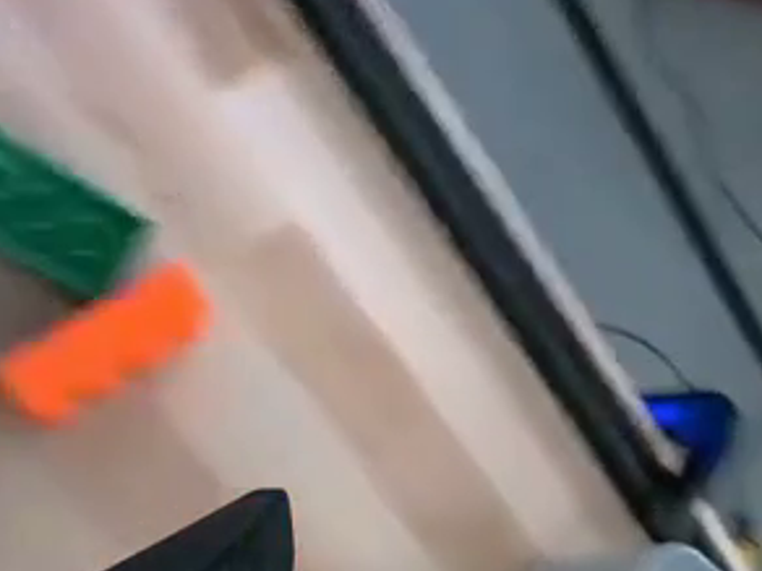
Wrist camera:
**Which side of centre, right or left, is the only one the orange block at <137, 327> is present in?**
Left

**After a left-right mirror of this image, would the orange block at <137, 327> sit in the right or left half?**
Right

